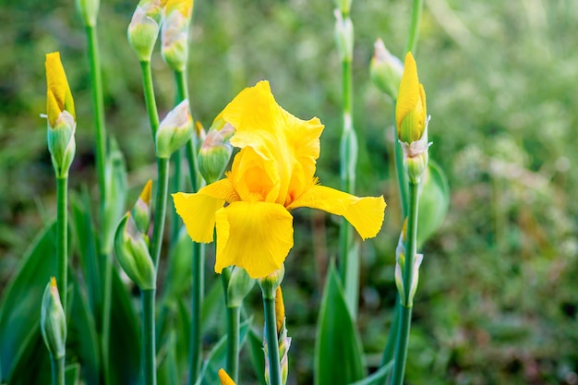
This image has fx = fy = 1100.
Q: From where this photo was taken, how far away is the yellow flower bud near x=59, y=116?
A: 572 millimetres
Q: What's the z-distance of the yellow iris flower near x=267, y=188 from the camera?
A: 524 millimetres
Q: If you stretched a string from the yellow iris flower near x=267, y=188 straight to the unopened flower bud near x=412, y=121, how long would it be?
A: 84 millimetres
